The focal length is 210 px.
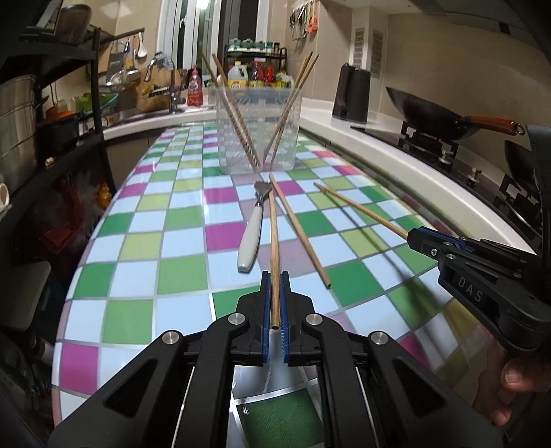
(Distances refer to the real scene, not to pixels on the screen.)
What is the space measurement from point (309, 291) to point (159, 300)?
0.130m

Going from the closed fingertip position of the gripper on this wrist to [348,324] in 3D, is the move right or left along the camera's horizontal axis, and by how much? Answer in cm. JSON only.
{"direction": "right", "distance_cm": 5.8}

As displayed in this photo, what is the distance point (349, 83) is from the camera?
652mm

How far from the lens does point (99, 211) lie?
72.1 centimetres

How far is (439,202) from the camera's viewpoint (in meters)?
0.279

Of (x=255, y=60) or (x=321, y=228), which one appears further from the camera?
(x=255, y=60)

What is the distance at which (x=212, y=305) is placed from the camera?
15.7 centimetres

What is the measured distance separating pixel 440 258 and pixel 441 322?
84 mm

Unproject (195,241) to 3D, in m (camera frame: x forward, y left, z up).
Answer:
(0.217, 0.087, -0.018)

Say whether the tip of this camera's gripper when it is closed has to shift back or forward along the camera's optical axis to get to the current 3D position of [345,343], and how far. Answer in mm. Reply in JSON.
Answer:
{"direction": "back", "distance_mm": 67}

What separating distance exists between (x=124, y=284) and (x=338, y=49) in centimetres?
129.2

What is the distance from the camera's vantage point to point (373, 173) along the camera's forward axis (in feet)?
1.399

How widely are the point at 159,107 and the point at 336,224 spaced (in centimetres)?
133.6

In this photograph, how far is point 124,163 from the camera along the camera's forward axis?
741 mm

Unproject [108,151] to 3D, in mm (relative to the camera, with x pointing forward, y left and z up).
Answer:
(676, 741, 320)

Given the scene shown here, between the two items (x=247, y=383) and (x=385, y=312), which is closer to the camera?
(x=247, y=383)

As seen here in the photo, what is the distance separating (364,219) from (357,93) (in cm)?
67.6

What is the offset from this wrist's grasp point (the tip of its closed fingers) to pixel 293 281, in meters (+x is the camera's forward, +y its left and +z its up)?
(0.054, -0.016, -0.016)

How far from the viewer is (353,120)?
0.740m

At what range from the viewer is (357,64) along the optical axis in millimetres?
837

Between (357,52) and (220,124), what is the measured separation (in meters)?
1.044

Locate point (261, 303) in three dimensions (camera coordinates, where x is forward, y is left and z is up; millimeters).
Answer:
(90, 6, -35)

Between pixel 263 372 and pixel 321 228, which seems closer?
pixel 263 372

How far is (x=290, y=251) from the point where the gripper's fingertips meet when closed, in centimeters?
8.6

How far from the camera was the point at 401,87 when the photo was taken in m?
0.776

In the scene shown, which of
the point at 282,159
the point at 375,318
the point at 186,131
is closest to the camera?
the point at 375,318

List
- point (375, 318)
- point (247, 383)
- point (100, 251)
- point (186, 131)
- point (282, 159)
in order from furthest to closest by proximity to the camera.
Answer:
1. point (186, 131)
2. point (282, 159)
3. point (100, 251)
4. point (375, 318)
5. point (247, 383)
